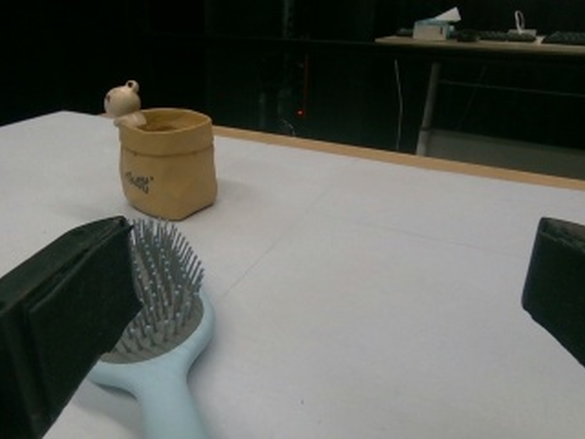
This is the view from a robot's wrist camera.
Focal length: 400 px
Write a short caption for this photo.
Gripper over a white table
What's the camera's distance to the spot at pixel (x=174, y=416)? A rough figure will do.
15cm.
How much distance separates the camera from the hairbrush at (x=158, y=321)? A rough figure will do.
19cm.
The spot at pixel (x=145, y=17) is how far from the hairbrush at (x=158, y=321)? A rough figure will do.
158cm.
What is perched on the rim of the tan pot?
A small animal figurine
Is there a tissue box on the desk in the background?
Yes, there is
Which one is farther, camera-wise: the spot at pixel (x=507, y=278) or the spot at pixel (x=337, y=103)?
The spot at pixel (x=337, y=103).
